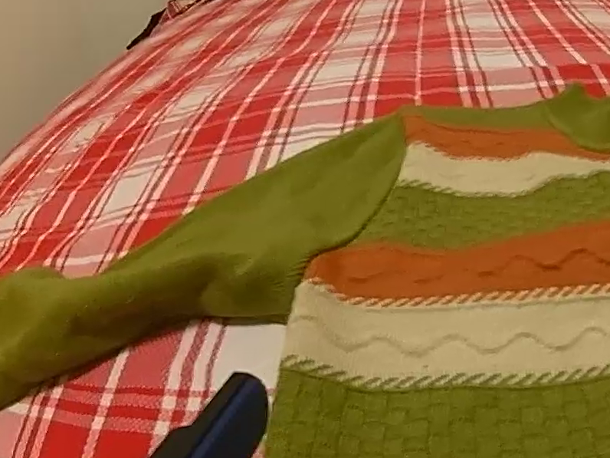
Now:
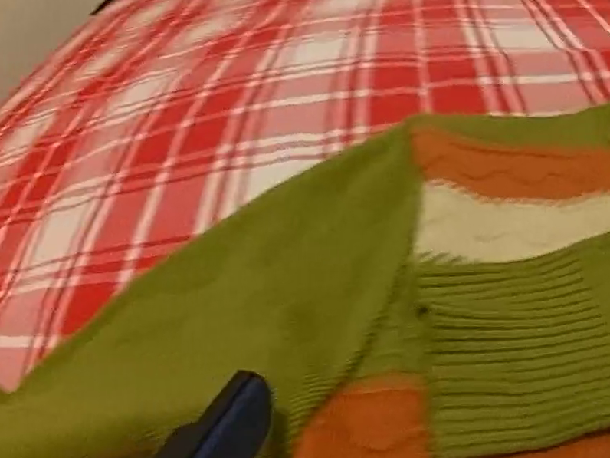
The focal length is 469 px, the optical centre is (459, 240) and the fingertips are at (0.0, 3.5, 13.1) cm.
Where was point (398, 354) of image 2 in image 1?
[381, 231]
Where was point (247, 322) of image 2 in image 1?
[280, 224]
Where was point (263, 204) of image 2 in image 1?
[293, 162]
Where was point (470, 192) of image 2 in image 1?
[440, 151]
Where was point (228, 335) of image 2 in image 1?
[266, 231]
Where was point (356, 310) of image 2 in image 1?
[355, 213]
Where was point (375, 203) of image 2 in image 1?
[373, 160]
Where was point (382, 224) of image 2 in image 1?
[377, 172]
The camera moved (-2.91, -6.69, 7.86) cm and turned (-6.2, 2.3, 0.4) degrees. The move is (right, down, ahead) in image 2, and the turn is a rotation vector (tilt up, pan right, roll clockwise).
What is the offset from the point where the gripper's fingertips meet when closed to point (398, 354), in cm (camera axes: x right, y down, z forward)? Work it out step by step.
In image 1: (381, 231)
Lens distortion: small
With the camera's turn undone = (381, 231) rotated by (6.2, -2.3, -0.4) degrees = (361, 180)
Disparity in y = 180 - 354 = -174 px
Pixels from centre = 180 - 240 = -60 px
Depth = (focal length · move down - pixels from centre · move ahead) / disparity = (469 · (-6.69) - (-60) · 7.86) / (-174) = (-3137.61 - (-471.6)) / (-174) = -2666.01 / (-174) = 15.3 cm
Right of the camera = (x - centre x) · depth / focal length = (398 - 459) · 15.3 / 469 = -2.0 cm
Down from the camera = (y - centre y) · depth / focal length = (354 - 240) · 15.3 / 469 = 3.7 cm
Offset = (right, down, depth) - fingertips = (-2.0, 3.7, 15.3) - (0.0, 3.5, 13.1) = (-2.0, 0.2, 2.2) cm
Between the fingers? no
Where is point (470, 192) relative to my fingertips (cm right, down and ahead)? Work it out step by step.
In image 1: (440, 151)
Lens distortion: small
With the camera's turn undone = (440, 151) rotated by (6.2, -2.3, -0.4) degrees = (419, 97)
Disparity in y = 97 - 192 = -95 px
Pixels from centre = 97 - 240 = -143 px
Depth = (focal length · move down - pixels from centre · move ahead) / disparity = (469 · (-6.69) - (-143) · 7.86) / (-95) = (-3137.61 - (-1123.98)) / (-95) = -2013.63 / (-95) = 21.2 cm
Right of the camera = (x - centre x) · depth / focal length = (470 - 459) · 21.2 / 469 = 0.5 cm
Down from the camera = (y - centre y) · depth / focal length = (192 - 240) · 21.2 / 469 = -2.2 cm
Offset = (right, down, depth) - fingertips = (0.5, -2.2, 21.2) - (0.0, 3.5, 13.1) = (0.5, -5.7, 8.1) cm
Between the fingers? no
